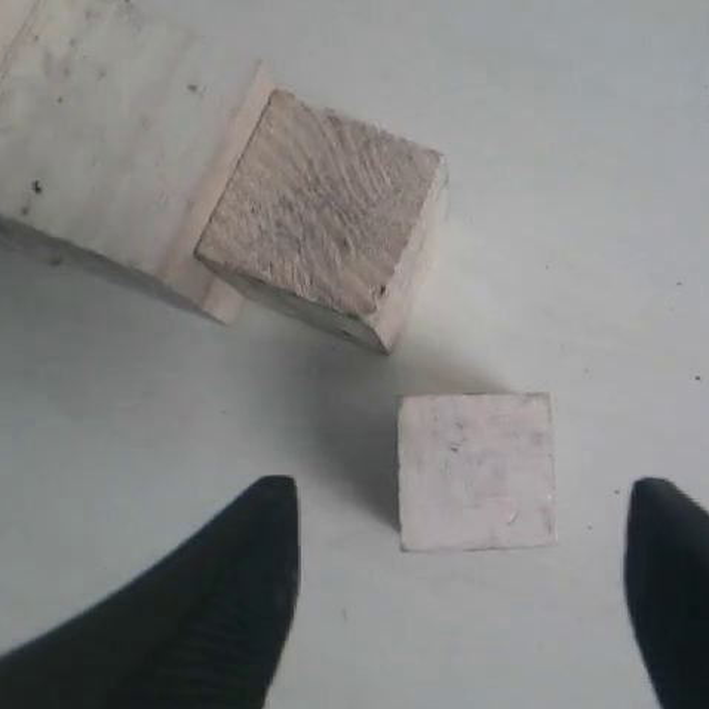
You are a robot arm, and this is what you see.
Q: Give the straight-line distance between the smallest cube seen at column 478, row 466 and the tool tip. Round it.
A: 6 centimetres
